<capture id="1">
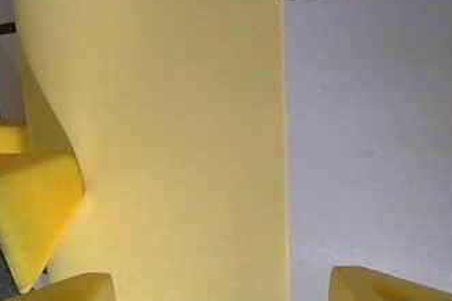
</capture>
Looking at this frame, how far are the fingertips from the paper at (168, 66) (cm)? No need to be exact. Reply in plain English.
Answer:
8 cm away.
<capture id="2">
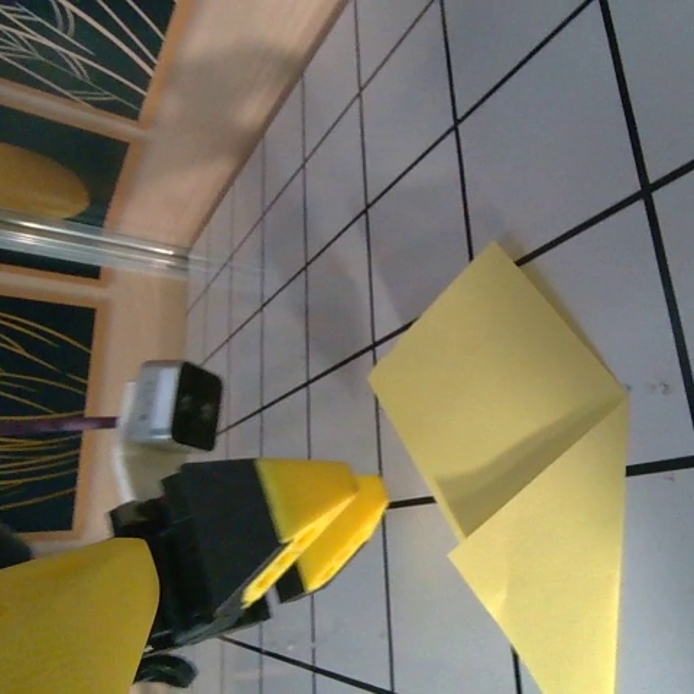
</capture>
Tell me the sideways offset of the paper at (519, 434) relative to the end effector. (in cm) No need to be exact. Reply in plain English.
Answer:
4 cm to the right, approximately.
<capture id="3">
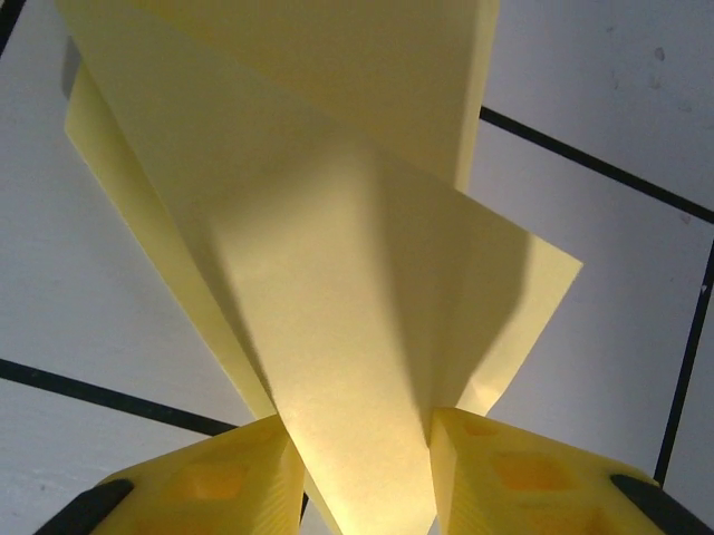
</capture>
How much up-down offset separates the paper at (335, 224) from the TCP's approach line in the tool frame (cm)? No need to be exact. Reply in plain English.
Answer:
You need 4 cm up.
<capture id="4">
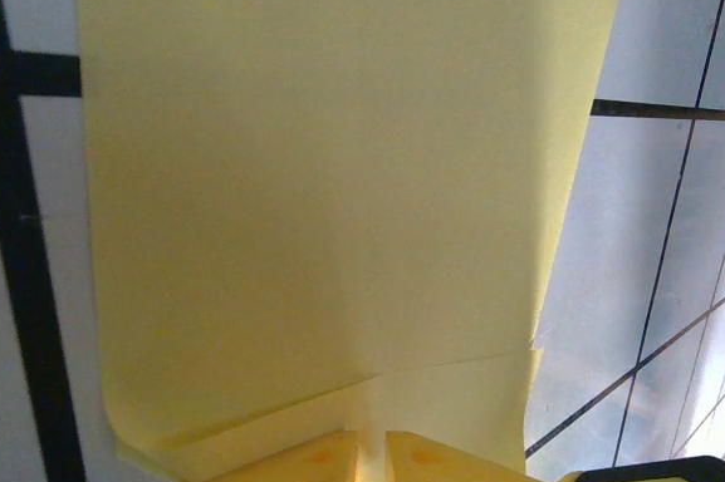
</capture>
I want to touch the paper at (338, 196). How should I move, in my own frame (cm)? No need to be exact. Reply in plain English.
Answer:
0 cm to the left, 5 cm up and 0 cm forward from the fingertips.
